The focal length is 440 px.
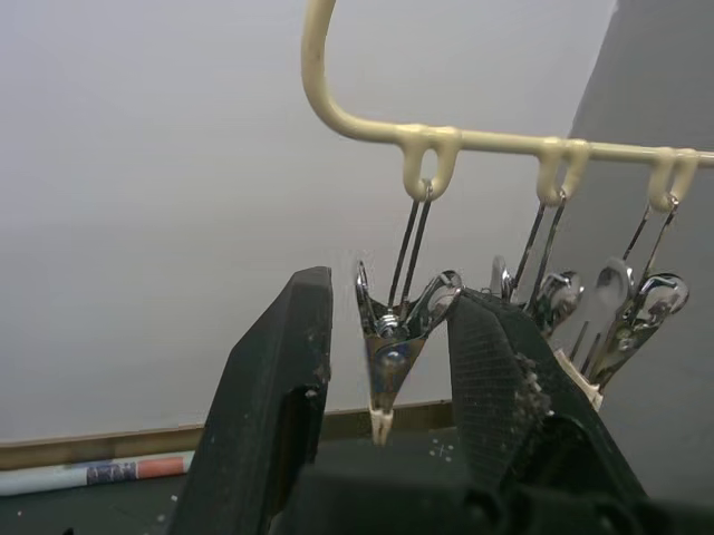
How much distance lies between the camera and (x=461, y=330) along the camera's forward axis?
0.09 meters

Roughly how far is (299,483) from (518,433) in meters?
0.04

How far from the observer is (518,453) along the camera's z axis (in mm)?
65

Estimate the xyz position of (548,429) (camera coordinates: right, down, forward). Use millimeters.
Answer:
(28, 23, 62)

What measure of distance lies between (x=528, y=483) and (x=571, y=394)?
15mm

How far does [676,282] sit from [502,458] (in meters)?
0.17

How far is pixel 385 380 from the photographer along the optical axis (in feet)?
0.37

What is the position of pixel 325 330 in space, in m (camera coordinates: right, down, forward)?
(-0.005, 0.010, 0.074)

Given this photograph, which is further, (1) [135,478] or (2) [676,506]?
(1) [135,478]

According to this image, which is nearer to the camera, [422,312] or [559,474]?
[559,474]

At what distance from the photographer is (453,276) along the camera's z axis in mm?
106

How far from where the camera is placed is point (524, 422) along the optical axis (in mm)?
64

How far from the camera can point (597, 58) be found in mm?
849

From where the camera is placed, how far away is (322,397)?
2.52 inches

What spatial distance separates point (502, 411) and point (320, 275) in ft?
0.14

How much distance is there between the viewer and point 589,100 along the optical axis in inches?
32.62

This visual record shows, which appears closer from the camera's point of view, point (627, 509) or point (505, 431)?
point (627, 509)
